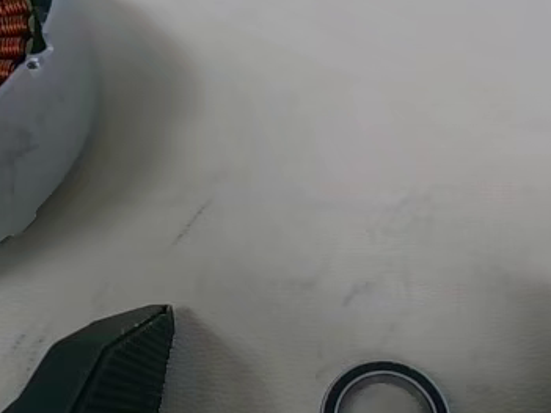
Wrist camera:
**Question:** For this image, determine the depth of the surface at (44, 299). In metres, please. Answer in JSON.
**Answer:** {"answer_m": 0.109}

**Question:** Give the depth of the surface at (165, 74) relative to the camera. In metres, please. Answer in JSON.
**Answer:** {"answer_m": 0.140}

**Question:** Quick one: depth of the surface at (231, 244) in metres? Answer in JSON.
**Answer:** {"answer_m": 0.114}

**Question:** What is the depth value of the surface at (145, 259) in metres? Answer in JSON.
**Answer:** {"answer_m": 0.113}

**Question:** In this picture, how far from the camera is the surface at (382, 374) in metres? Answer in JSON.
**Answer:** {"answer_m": 0.098}

